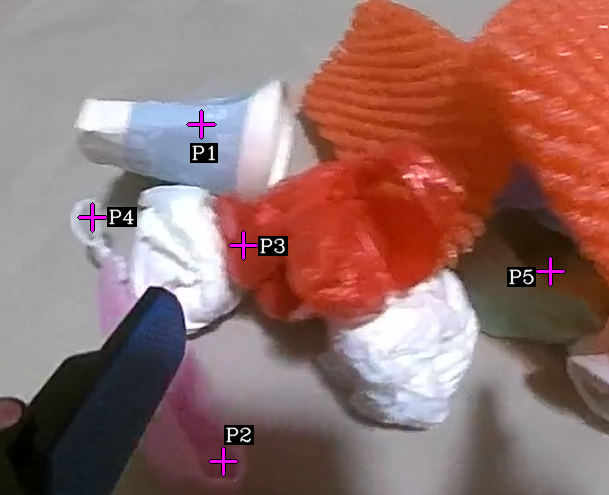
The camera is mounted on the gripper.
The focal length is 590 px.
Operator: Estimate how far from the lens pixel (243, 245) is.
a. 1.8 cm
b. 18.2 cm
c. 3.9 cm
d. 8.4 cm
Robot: b.
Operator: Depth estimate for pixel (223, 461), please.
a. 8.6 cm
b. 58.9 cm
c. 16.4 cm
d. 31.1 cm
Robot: c.
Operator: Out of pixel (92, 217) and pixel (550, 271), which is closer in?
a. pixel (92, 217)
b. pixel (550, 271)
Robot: b.
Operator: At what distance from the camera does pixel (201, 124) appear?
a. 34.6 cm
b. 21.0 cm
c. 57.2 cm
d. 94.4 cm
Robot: b.
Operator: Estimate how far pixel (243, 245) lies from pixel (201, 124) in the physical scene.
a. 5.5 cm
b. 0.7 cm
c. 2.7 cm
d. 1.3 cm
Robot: a.
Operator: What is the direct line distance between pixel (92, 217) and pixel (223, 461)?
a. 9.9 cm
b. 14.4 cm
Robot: b.
